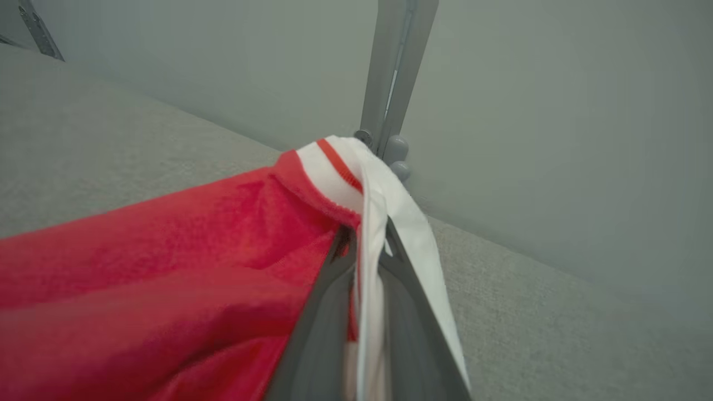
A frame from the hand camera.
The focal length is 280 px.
camera-to-pixel (189, 58) distance - 514 millimetres
camera-to-grey metal post seen at (393, 67) distance - 385 millimetres
camera-to-pixel (611, 89) distance - 291 millimetres
camera-to-pixel (646, 43) distance - 253 millimetres
camera-to-pixel (445, 146) distance - 419 millimetres
camera-to-pixel (247, 105) distance - 533 millimetres
pixel (560, 132) depth estimate - 341 millimetres
the grey metal post seen at (393, 67) ↔ pixel (445, 146) distance - 139 millimetres
